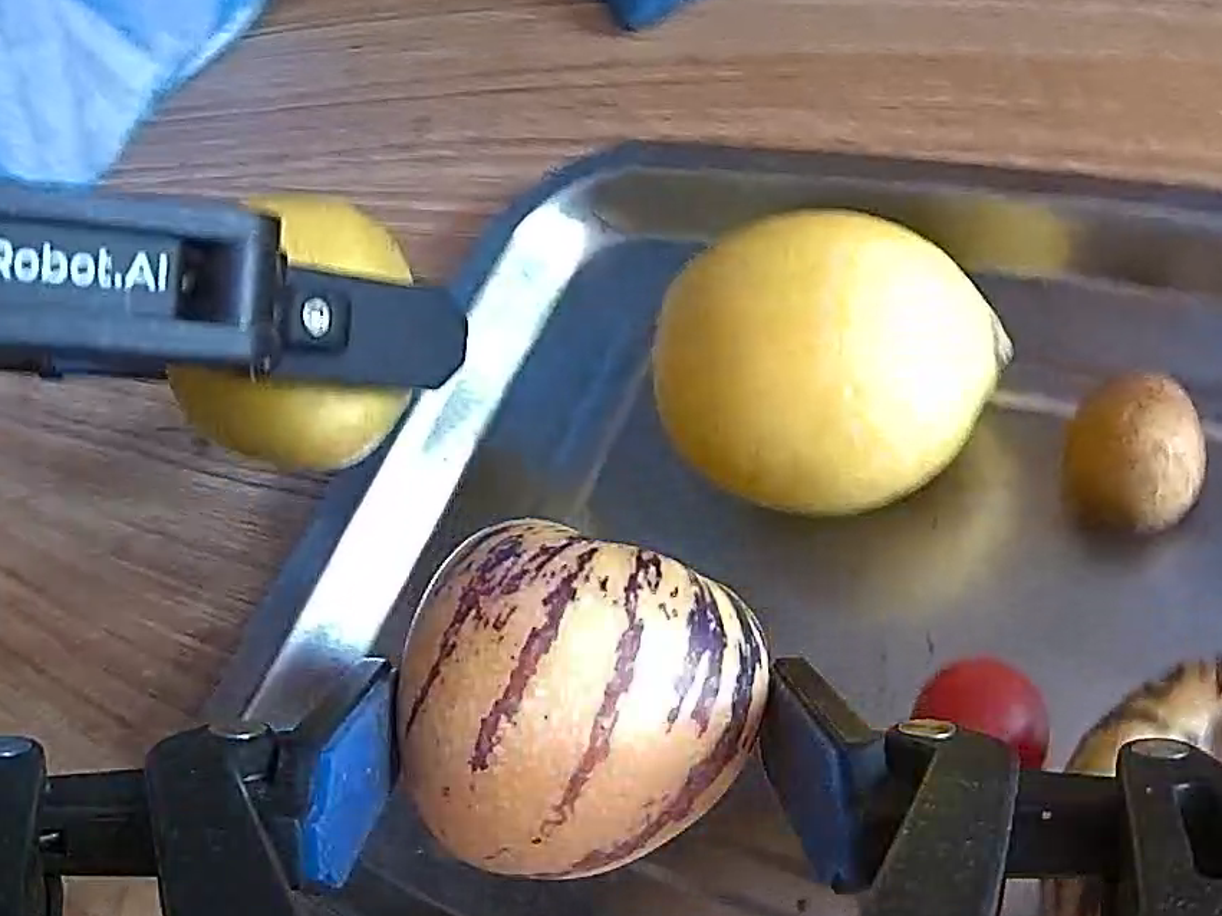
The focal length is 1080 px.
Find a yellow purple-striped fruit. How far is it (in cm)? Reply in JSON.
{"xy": [582, 689], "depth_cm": 11.5}
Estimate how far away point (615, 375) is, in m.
0.247
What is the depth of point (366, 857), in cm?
20.0
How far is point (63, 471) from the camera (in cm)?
30.9
